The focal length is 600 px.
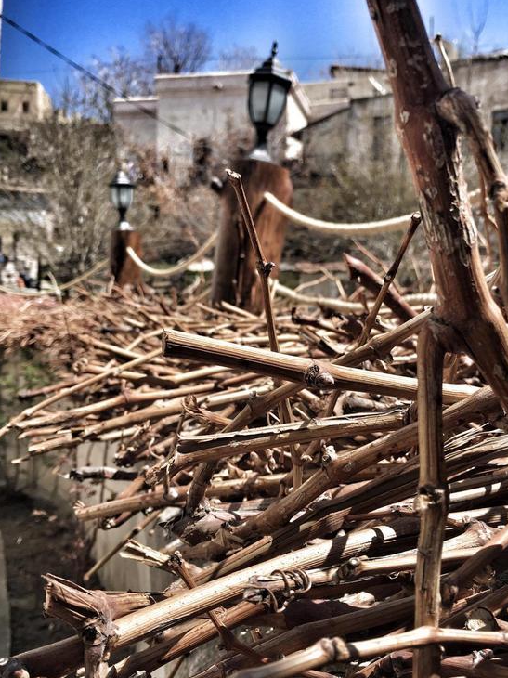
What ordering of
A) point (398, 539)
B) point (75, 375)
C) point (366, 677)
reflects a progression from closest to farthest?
point (366, 677)
point (398, 539)
point (75, 375)

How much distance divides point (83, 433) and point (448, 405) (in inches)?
28.3

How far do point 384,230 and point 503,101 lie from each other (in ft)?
51.2

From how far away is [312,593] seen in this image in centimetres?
59

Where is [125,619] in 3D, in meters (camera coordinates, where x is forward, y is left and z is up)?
(0.53, 0.11, -0.24)

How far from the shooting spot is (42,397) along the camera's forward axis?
494cm

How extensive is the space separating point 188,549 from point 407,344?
625 mm

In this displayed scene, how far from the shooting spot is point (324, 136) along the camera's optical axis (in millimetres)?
19061

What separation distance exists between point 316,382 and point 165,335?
0.13m

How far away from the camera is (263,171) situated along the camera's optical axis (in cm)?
278

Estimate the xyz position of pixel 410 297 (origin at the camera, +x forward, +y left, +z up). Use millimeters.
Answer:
(1528, -399, 106)

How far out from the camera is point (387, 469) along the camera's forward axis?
2.36 feet

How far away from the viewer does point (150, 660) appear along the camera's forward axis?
0.55 meters

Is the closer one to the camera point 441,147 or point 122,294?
point 441,147

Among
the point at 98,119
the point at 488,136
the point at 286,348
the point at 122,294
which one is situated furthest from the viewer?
the point at 98,119

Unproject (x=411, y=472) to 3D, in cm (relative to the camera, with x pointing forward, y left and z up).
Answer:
(68, -18, -15)

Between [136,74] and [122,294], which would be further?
[136,74]

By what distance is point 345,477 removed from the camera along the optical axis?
2.18ft

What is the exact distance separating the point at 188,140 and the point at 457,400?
19.2 m

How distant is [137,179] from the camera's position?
18602 millimetres

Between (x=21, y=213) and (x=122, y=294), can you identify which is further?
(x=21, y=213)

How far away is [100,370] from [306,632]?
3.42 ft

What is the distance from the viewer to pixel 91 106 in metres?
18.1
